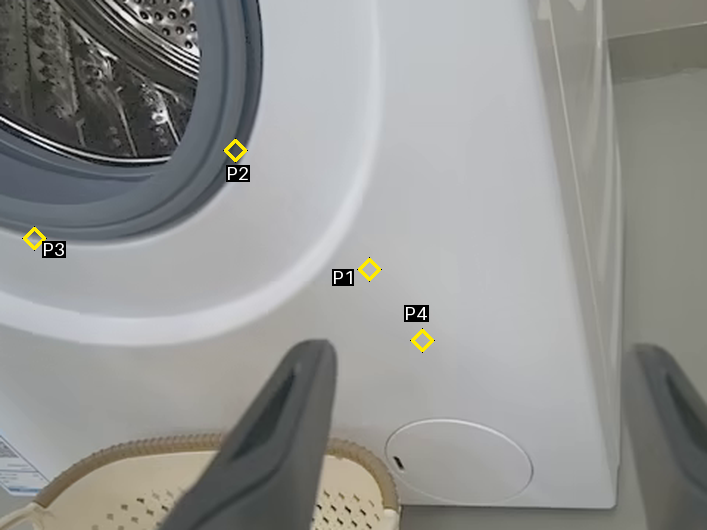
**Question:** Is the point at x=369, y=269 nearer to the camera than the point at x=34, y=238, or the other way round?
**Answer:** the point at x=369, y=269

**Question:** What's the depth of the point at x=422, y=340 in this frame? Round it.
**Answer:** 0.43 m

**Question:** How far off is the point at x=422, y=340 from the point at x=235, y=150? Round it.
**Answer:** 0.15 m

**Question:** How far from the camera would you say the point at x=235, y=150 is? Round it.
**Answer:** 0.41 m

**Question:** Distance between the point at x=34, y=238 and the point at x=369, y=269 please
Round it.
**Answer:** 0.24 m

